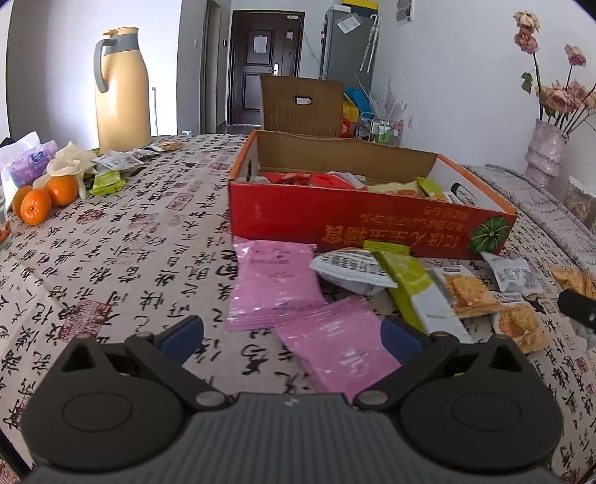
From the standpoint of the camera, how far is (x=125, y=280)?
21.1cm

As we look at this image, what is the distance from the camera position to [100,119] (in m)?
0.47

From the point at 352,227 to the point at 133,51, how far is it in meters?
0.61

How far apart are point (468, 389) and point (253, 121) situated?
4811mm

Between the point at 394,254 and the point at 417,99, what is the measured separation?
188.9 cm

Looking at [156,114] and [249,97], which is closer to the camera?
[156,114]

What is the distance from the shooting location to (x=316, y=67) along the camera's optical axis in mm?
3843

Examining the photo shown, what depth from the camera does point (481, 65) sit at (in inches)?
34.38

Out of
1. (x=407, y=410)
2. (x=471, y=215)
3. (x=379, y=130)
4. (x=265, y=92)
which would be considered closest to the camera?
(x=407, y=410)

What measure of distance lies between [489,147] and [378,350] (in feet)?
4.08

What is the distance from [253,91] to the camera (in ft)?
13.36

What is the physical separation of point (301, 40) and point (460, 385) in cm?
492.3

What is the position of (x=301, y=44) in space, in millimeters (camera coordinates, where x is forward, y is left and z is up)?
(3633, -136, 3330)

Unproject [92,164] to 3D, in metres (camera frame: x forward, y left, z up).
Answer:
(0.352, 0.326, 0.138)

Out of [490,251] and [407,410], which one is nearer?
[407,410]

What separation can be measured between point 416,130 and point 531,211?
1.45 meters

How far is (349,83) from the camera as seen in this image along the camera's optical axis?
2.60 metres

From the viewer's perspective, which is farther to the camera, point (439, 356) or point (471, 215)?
point (471, 215)

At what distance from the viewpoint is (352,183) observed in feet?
0.84

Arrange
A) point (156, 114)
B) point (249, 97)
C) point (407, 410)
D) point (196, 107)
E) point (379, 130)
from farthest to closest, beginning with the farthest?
point (249, 97) → point (196, 107) → point (156, 114) → point (379, 130) → point (407, 410)

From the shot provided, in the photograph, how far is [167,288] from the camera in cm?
21.0

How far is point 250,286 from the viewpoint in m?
0.20

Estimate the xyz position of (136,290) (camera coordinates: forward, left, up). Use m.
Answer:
(0.204, 0.131, -0.035)
